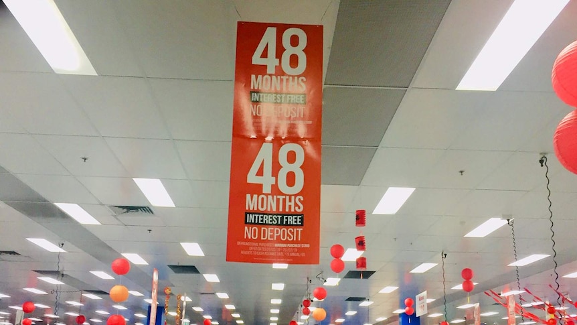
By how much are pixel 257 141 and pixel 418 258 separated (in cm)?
746

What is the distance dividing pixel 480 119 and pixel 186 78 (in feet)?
8.76

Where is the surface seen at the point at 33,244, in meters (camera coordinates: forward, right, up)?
(8.95, -5.01, -1.60)

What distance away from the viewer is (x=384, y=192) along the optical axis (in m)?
6.00

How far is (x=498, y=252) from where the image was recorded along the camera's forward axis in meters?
8.75

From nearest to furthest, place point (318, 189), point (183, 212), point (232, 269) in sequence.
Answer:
point (318, 189)
point (183, 212)
point (232, 269)

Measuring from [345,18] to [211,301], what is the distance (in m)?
14.7

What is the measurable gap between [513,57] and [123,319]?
9.00 m

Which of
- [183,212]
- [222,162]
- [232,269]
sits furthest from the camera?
[232,269]

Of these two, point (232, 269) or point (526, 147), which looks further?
point (232, 269)

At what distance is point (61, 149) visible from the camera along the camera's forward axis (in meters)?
4.97

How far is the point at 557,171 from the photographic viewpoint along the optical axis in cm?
521

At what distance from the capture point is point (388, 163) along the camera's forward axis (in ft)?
17.0

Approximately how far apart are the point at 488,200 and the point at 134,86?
4.73 meters

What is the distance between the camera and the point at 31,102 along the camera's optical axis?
4.09 meters

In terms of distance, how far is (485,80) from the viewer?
3.65 meters

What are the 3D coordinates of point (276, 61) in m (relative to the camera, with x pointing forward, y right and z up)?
(2.78, -0.07, 0.61)

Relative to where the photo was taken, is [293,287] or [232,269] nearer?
[232,269]

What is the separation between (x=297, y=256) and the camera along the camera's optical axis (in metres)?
2.73

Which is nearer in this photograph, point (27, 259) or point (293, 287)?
point (27, 259)

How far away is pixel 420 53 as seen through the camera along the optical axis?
3316 mm

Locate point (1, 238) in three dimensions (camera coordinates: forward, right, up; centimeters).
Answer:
(856, -540, -143)

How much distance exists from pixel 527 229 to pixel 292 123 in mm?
6043
